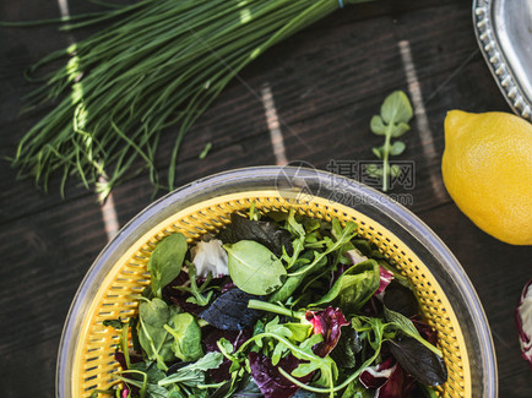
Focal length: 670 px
distance the small green herb sprig at (390,130) to the yellow lemon at (508,178) (cm): 8.6
distance the purple lettuce leaf at (326,328) to the spot at pixel (169,239) (cm): 9.6
distance the spot at pixel (47,206) to the spot at pixel (365,271) (cm): 22.6
the small green herb sprig depth from viewpoint (cm): 41.0
the spot at pixel (47,206) observed depth (cm): 43.2
range to the yellow lemon (cm): 35.4
distance camera to the purple lettuce leaf at (326,328) (cm): 32.7
